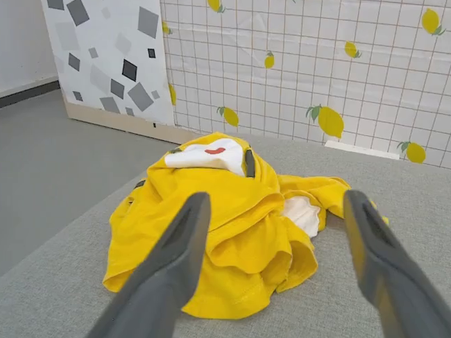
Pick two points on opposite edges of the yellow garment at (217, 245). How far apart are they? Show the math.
True size ≈ 12.7 cm
Edge pixels: (196, 315), (239, 175)
Size in pixels = √((239 − 196)² + (315 − 175)²) = 146 px
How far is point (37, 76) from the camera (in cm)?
161.6
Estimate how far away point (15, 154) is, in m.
1.201
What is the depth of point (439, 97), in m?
0.861
